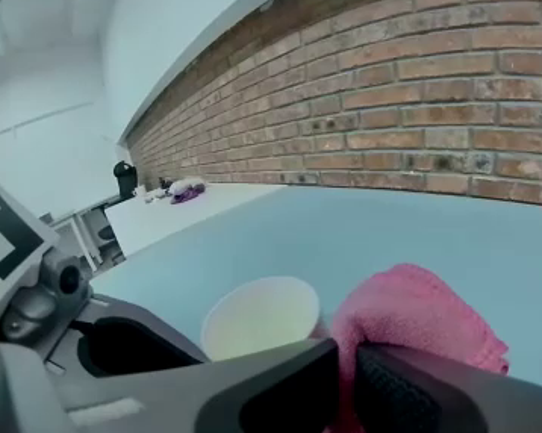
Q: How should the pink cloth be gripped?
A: Pinch a fold between the jaws
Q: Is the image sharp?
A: No, it's somewhat soft and blurry
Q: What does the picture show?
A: A gripper at a pink cloth beside a pale round container on a light blue surface, with a brick wall behind.
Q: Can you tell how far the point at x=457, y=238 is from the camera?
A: I'd say 0.283 m.
